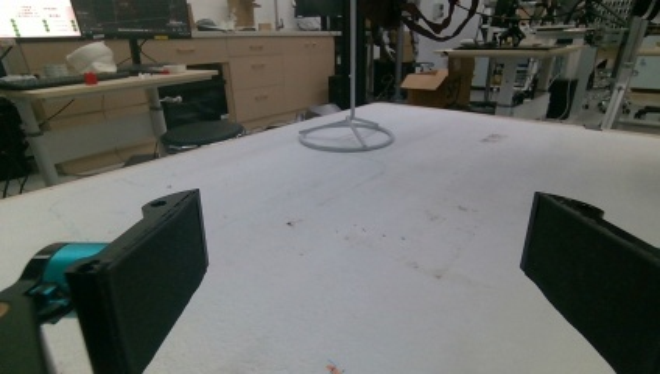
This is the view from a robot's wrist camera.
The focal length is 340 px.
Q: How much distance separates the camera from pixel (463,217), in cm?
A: 27.4 centimeters.
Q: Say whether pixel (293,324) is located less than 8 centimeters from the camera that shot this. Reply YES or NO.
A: NO.
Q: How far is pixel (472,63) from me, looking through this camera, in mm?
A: 2467 millimeters.
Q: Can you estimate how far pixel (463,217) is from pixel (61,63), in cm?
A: 196.7 centimeters.
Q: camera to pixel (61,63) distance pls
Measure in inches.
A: 61.5 inches.
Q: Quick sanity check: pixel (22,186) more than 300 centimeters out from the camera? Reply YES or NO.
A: NO.
